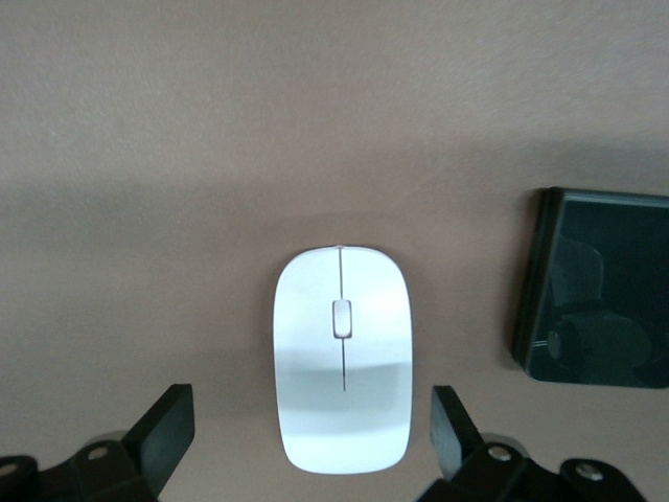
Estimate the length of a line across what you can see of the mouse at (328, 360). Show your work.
True size ≈ 5.6 cm
Edges: (274, 362), (411, 358)
Apparent size = sqrt((411 - 274)^2 + (362 - 358)^2) = 137 px
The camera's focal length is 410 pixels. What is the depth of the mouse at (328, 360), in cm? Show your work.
Distance = focal length * true size / apparent size = 410 * 5.6 / 137 = 16.8 cm
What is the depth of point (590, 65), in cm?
15.6
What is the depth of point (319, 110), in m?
0.16
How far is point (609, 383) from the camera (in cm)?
17.9
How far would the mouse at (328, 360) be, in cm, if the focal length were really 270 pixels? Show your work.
Distance = focal length * true size / apparent size = 270 * 5.6 / 137 = 11.0 cm
